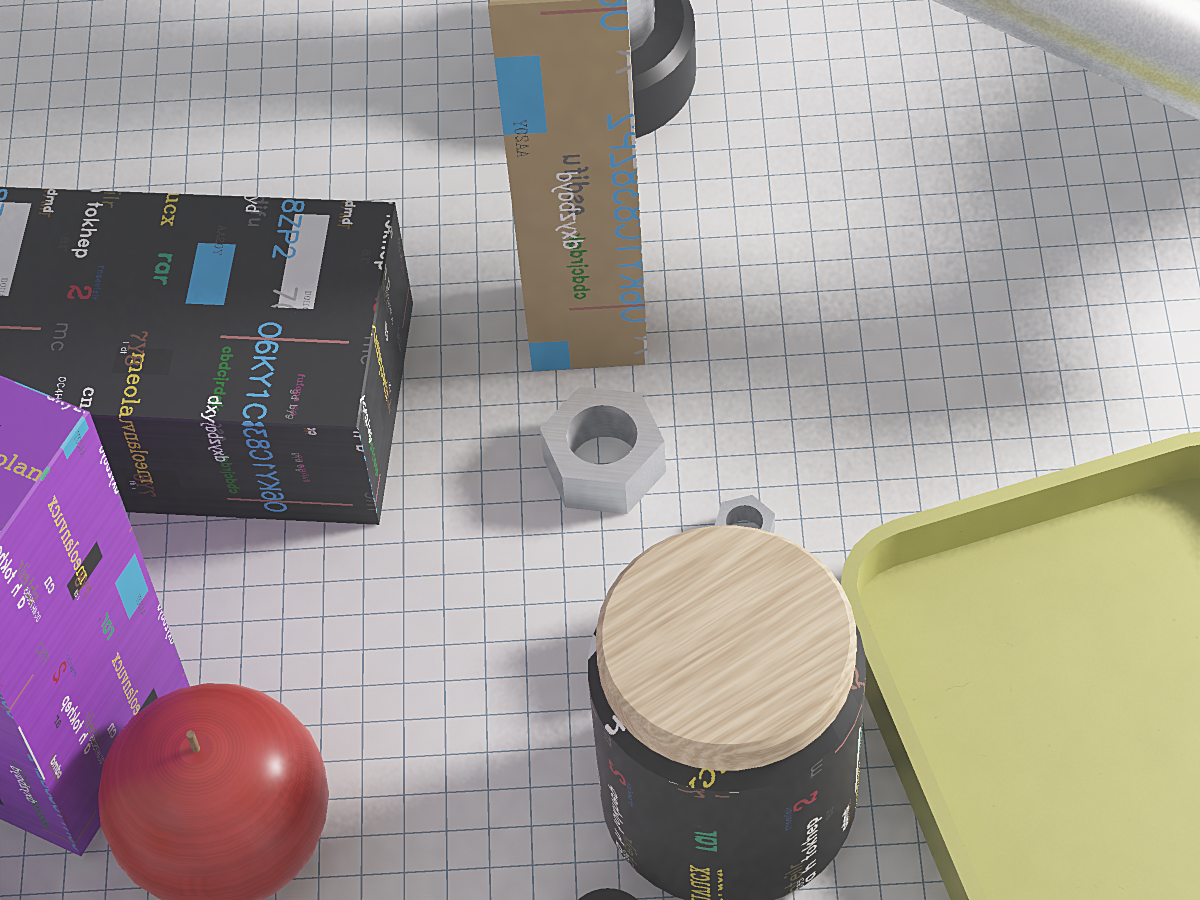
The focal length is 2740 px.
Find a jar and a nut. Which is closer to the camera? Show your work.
Jar: pixel (727, 714), depth ~ 80.1 cm
Nut: pixel (596, 422), depth ~ 98.0 cm
Comparison: 80.1 < 98.0
Answer: jar
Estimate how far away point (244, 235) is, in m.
0.967
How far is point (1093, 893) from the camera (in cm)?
88.0
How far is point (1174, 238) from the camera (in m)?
1.025
